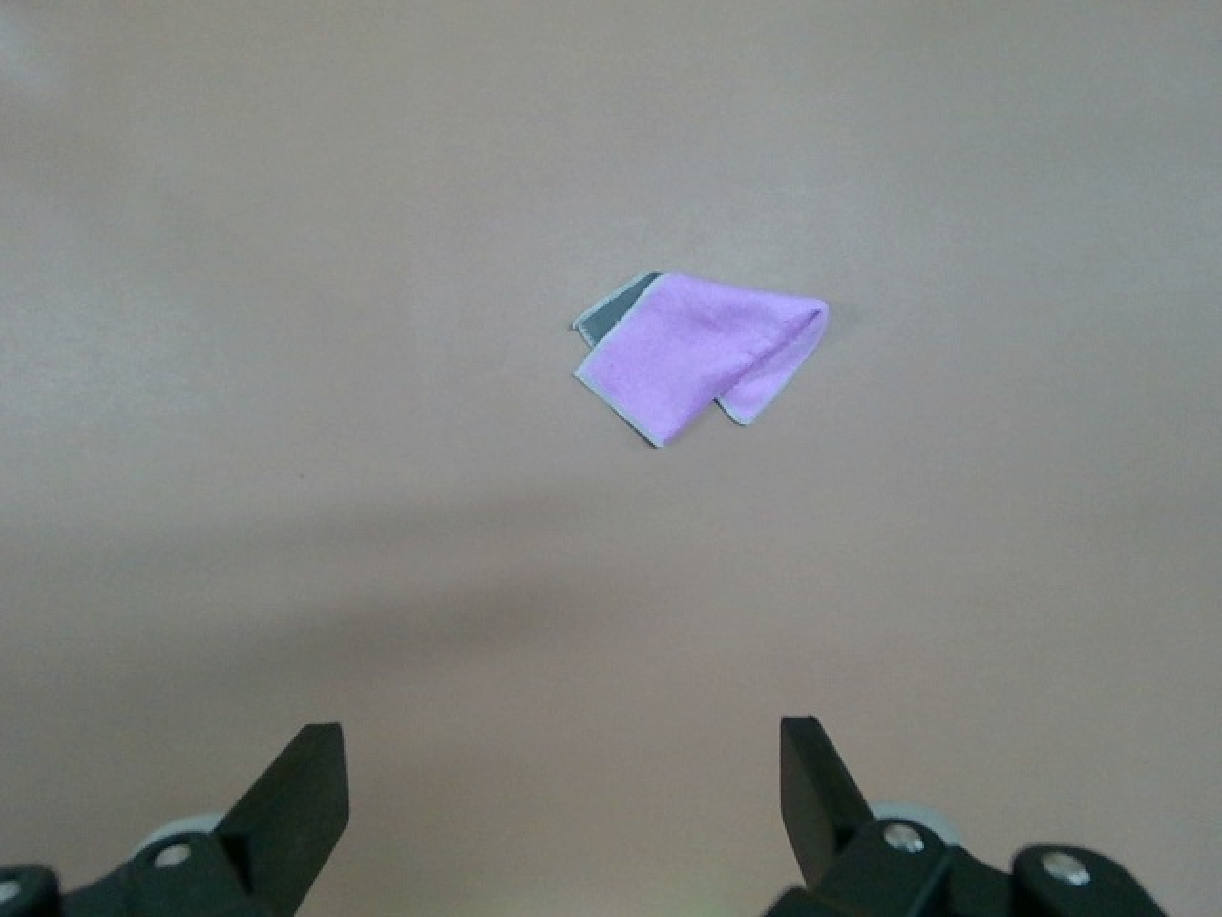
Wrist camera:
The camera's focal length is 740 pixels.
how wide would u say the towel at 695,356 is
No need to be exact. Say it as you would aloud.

seventeen centimetres

